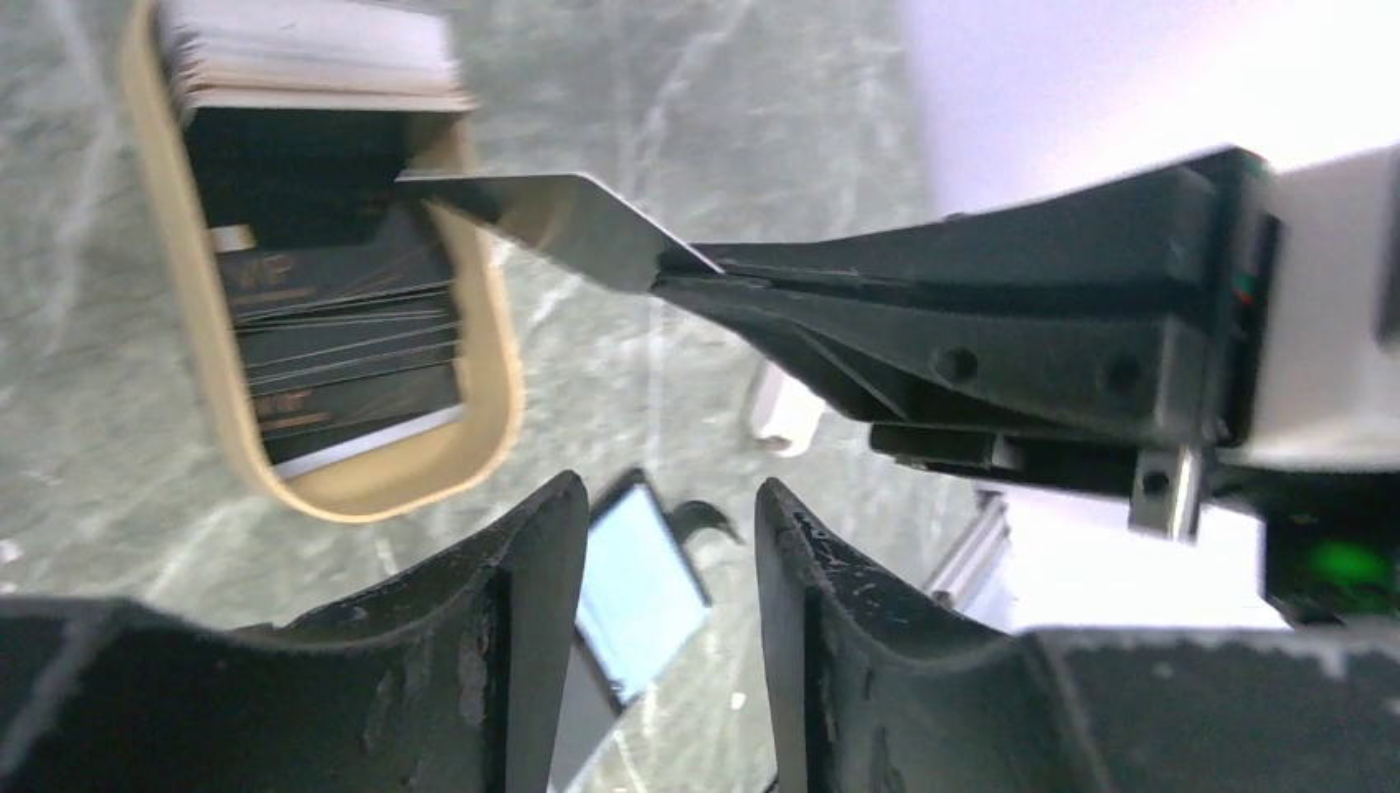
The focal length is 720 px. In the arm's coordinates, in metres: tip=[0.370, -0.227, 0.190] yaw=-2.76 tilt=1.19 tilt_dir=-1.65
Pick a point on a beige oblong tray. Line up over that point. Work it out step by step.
Beige oblong tray: pixel (405, 474)
Going straight down, the gripper lands at: (326, 473)
Gap right in the image ≈ 0.029 m
Gap up in the image ≈ -0.001 m
Image right, in the arm's axes = (cos(yaw), sin(yaw)) = (cos(-2.76), sin(-2.76)) = (-0.928, -0.372)
Image up, in the arm's axes = (-sin(yaw), cos(yaw)) = (0.372, -0.928)
Move = gap right × image right + gap up × image up = 0.029 × (-0.928, -0.372) + (-0.001) × (0.372, -0.928) = (-0.027, -0.010) m
Target = tip + move = (0.370, -0.227) + (-0.027, -0.010) = (0.343, -0.237) m
Length of the move = √((-0.027)² + (-0.010)²) = 0.029 m
Lined up before moving (within 0.02 m)? 0.029 ≥ 0.02, so no
